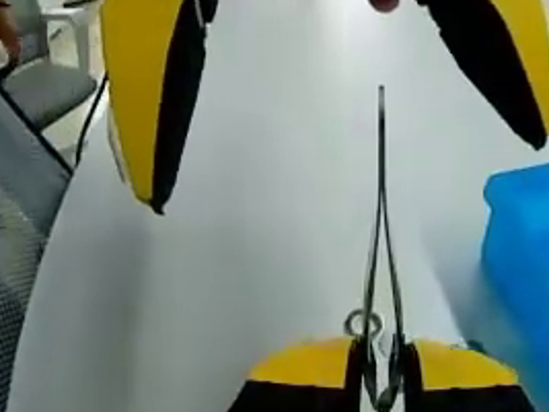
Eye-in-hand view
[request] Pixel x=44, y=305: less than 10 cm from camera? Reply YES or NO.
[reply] NO
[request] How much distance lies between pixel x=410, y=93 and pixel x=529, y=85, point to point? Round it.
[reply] Roughly 28 cm in a straight line.
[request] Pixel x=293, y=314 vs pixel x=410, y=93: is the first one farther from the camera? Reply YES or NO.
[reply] NO
